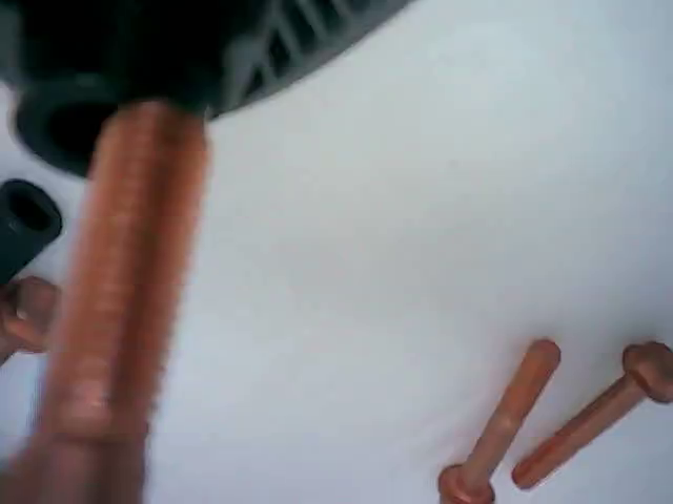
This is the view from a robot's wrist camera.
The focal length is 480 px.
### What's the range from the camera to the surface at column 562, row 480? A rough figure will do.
0.19 metres

